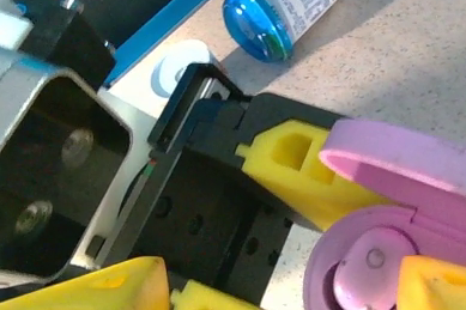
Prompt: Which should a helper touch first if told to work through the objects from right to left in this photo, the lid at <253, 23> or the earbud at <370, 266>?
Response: the earbud

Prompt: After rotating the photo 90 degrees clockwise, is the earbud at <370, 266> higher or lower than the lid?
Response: lower

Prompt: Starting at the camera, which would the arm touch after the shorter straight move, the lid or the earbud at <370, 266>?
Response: the earbud

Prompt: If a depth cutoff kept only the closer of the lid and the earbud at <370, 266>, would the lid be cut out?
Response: yes

